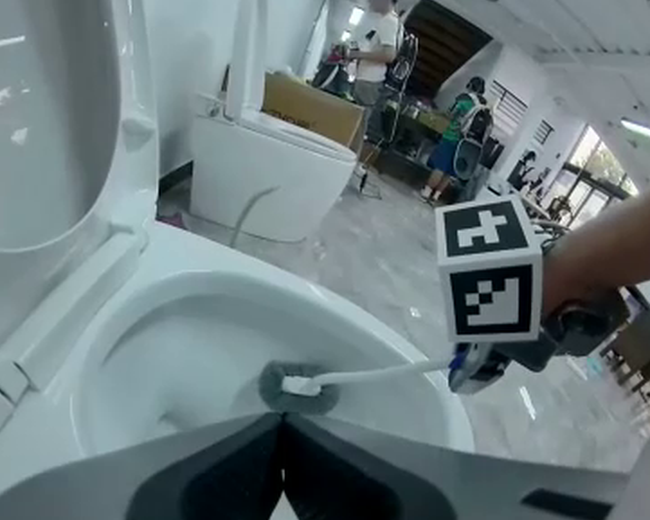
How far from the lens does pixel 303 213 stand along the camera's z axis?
1151mm

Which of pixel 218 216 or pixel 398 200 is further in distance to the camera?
pixel 398 200

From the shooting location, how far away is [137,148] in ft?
0.815

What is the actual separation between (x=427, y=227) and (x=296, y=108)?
5.408 feet

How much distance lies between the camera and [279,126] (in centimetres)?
109.9

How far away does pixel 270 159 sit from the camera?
97.5 cm

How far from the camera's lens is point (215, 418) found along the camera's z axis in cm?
36.4

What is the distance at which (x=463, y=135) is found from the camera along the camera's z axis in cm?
347.4

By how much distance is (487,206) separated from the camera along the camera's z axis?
192mm

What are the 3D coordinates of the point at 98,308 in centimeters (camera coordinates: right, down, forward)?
(-20.4, 4.2, 19.2)

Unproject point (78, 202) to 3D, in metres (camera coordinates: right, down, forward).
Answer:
(-0.216, -0.057, 0.182)

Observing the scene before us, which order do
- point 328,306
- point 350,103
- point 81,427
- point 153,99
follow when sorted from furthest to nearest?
1. point 350,103
2. point 328,306
3. point 153,99
4. point 81,427

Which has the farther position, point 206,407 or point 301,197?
point 301,197

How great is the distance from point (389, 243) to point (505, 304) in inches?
64.43

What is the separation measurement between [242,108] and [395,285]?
1.036 metres

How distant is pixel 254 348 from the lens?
38.7cm

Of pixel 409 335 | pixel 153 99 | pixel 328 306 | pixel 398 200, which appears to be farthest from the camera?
pixel 398 200

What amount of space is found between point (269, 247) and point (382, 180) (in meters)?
2.636

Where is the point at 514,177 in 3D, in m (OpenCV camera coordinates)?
(3.084, -1.356, 4.067)

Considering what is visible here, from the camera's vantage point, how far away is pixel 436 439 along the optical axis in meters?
0.276

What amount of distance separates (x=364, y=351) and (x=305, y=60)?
12.920 feet

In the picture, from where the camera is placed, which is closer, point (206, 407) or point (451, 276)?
point (451, 276)

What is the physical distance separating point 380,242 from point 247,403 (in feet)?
4.865
